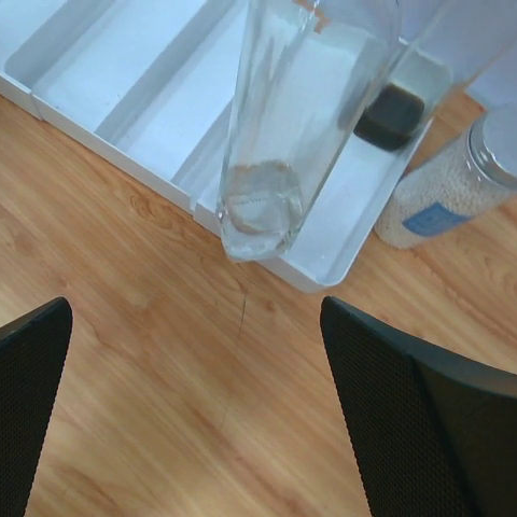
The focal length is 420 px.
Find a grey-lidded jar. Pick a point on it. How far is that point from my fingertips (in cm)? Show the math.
Where the fingertips would meet: pixel (195, 313), depth ≈ 14.9 cm
Grey-lidded jar: pixel (497, 161), depth ≈ 25.8 cm
Ahead = object depth - fingertip depth = 25.8 - 14.9 = 10.9 cm
Right of the fingertips ≈ 18.8 cm
Down from the fingertips ≈ -8.0 cm
Total distance = √(ahead² + right² + down²) = √(10.9² + 18.8² + (-8.0)²) = 23.2 cm
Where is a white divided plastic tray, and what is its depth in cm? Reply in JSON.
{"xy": [130, 75], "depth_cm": 41.4}
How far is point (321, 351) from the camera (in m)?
0.365
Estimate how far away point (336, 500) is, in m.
0.334
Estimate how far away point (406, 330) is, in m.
0.378
